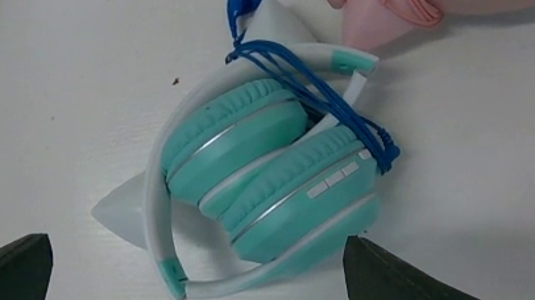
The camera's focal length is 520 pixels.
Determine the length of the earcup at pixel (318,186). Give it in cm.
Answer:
The span of the earcup at pixel (318,186) along its longest direction is 8.4 centimeters.
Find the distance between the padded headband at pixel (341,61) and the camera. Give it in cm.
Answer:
The distance from the camera to the padded headband at pixel (341,61) is 27.4 centimeters.
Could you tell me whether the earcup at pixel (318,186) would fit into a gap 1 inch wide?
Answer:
no
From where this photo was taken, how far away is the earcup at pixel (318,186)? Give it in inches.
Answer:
The earcup at pixel (318,186) is at a depth of 9.6 inches.
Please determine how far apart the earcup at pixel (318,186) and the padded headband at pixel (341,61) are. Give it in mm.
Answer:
The actual distance between the earcup at pixel (318,186) and the padded headband at pixel (341,61) is close to 76 millimeters.
